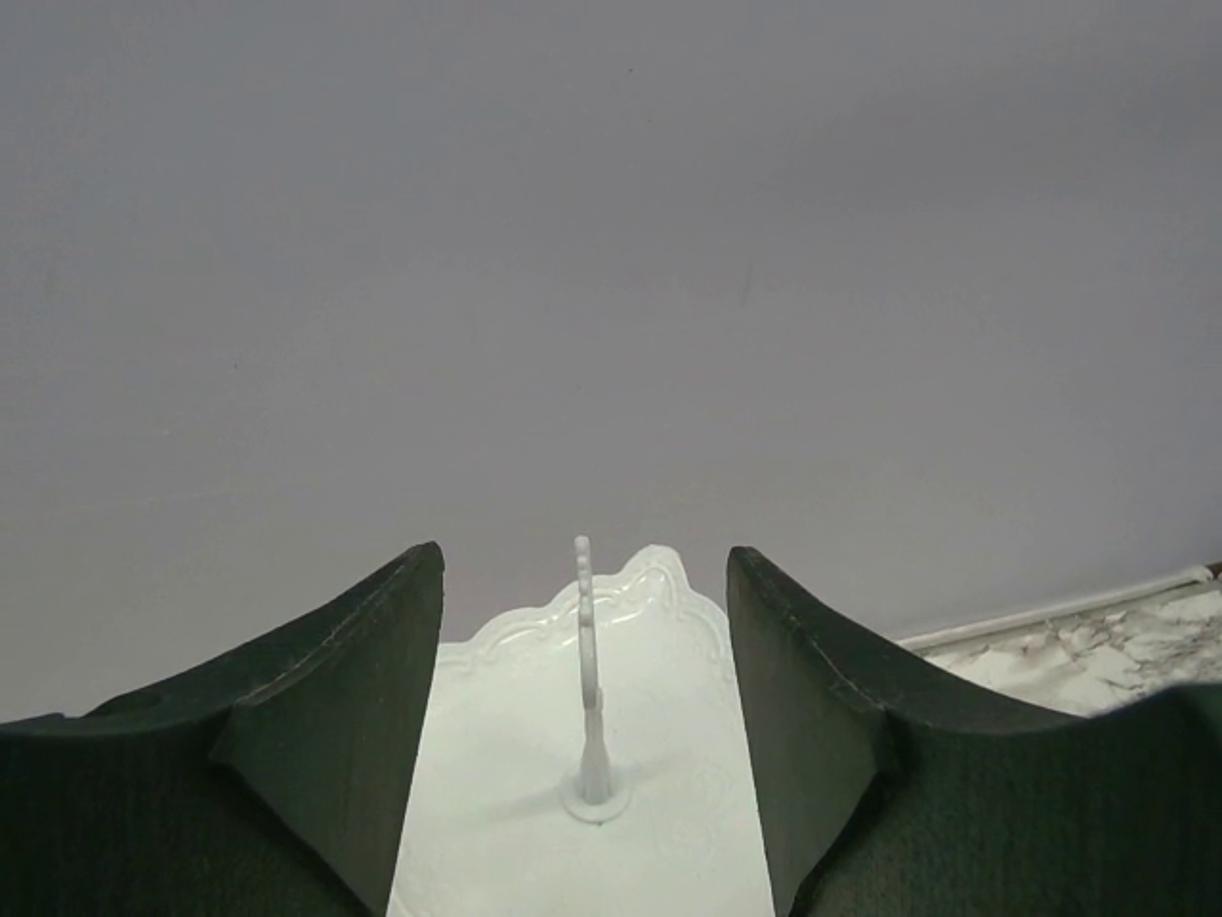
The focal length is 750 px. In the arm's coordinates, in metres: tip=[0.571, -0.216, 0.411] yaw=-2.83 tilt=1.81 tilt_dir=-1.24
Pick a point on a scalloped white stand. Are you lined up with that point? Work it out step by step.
Scalloped white stand: pixel (493, 845)
Where the gripper would land, going straight down: (574, 876)
Error right in the image ~ -0.025 m
Error up in the image ~ 0.009 m
Image right, in the arm's axes = (cos(yaw), sin(yaw)) = (cos(-2.83), sin(-2.83)) = (-0.952, -0.307)
Image up, in the arm's axes = (-sin(yaw), cos(yaw)) = (0.307, -0.952)
Move = error right * image right + error up * image up = -0.025 * (-0.952, -0.307) + 0.009 * (0.307, -0.952) = (0.027, -0.001) m
Goal = tip + move = (0.571, -0.216) + (0.027, -0.001) = (0.598, -0.217) m
Length of the move = sqrt(0.027**2 + (-0.001)**2) = 0.027 m
Lined up (within 0.02 m)? 0.027 >= 0.02, so no
